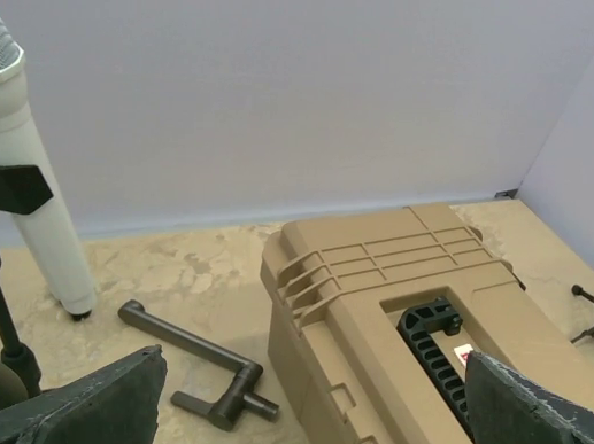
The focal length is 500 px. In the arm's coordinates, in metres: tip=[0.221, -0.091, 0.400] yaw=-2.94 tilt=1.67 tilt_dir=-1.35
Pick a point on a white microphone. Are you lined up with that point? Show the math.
White microphone: pixel (8, 161)
Where the gripper would land, going straight down: below the picture
Error right in the picture ≈ -0.174 m
Error up in the picture ≈ 0.162 m
Picture right, in the arm's axes = (cos(yaw), sin(yaw)) = (cos(-2.94), sin(-2.94)) = (-0.980, -0.200)
Picture up, in the arm's axes = (-sin(yaw), cos(yaw)) = (0.200, -0.980)
Move = error right * picture right + error up * picture up = -0.174 * (-0.980, -0.200) + 0.162 * (0.200, -0.980) = (0.203, -0.124) m
Target = tip + move = (0.221, -0.091) + (0.203, -0.124) = (0.424, -0.215) m
Length of the move = sqrt(0.203^2 + (-0.124)^2) = 0.238 m
Lined up (within 0.02 m)? 0.238 >= 0.02, so no
